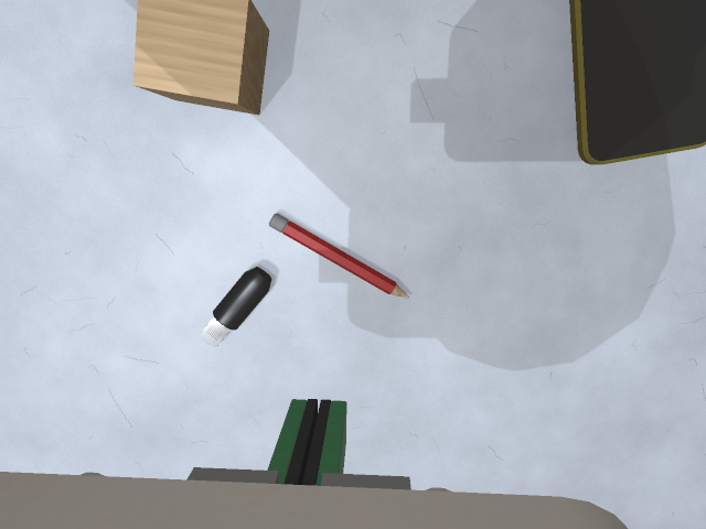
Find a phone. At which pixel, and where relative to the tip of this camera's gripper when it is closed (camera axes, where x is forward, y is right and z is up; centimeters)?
(638,77), offset (12.6, 14.8, 12.5)

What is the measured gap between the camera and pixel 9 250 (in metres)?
0.24

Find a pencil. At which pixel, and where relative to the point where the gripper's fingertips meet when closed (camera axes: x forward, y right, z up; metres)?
(335, 256), offset (0.145, -0.002, 0.037)

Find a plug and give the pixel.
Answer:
[237, 305]

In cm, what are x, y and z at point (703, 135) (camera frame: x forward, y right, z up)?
(22.7, 17.8, 6.6)

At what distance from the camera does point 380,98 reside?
229 millimetres

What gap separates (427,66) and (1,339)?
28.1 cm

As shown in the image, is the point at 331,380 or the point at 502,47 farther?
the point at 331,380

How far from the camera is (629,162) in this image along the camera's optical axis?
9.34 inches

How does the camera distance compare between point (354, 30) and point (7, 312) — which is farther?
point (7, 312)

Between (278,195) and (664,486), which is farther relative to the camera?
(664,486)

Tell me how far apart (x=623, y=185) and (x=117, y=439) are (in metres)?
0.33

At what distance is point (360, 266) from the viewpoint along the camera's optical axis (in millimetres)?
241

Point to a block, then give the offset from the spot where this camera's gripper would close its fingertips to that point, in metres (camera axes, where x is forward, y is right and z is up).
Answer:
[202, 52], offset (0.085, -0.053, 0.118)

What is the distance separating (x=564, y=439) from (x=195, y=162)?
0.886 ft

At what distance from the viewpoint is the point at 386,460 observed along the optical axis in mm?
277

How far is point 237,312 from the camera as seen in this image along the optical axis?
239 mm

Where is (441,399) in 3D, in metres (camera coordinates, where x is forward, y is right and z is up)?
(0.268, 0.053, -0.081)

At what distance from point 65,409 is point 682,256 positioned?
1.205ft

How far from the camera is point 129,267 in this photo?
0.25 metres

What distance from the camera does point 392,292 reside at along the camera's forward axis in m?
0.24
